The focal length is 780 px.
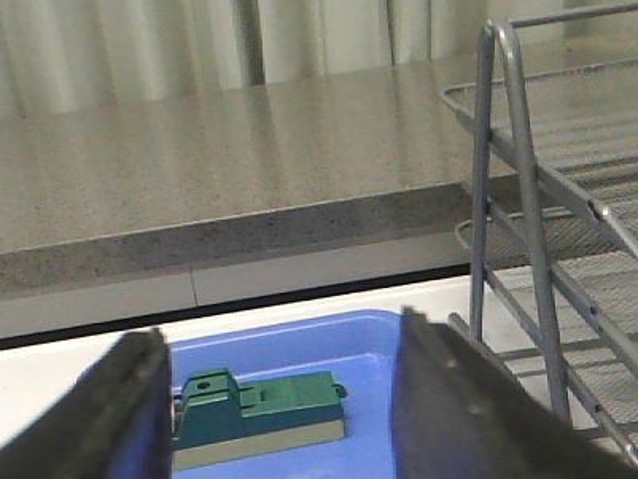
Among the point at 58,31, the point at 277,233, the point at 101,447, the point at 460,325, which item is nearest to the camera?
the point at 101,447

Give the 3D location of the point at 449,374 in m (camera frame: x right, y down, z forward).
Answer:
(0.017, 0.017, 0.102)

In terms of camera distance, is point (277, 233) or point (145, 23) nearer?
point (277, 233)

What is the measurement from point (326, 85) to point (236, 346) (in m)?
0.683

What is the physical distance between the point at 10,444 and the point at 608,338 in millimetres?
355

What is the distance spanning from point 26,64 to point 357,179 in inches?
30.07

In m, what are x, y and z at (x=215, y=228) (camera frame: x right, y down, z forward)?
(-0.094, -0.010, 0.704)

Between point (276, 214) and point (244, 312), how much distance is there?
0.340 feet

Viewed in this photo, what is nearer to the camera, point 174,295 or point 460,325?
point 460,325

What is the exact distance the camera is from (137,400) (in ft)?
0.324

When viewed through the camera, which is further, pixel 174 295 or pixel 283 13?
pixel 283 13

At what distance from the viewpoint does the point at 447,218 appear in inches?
28.76

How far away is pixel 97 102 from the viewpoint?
4.251 ft

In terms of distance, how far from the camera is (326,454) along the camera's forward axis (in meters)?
0.528

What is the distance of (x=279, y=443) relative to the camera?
0.533m

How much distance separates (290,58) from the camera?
130.0cm

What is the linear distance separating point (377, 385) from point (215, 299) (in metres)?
0.211

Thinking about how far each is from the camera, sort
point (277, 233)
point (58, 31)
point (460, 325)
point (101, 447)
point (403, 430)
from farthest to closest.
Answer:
1. point (58, 31)
2. point (277, 233)
3. point (460, 325)
4. point (403, 430)
5. point (101, 447)

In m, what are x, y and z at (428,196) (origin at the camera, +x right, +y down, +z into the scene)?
(0.100, -0.039, 0.717)

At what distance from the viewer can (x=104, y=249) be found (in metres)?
0.696

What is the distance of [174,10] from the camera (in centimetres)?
125.4

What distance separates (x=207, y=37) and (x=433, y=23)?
0.376 metres

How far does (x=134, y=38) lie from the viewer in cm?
124.7
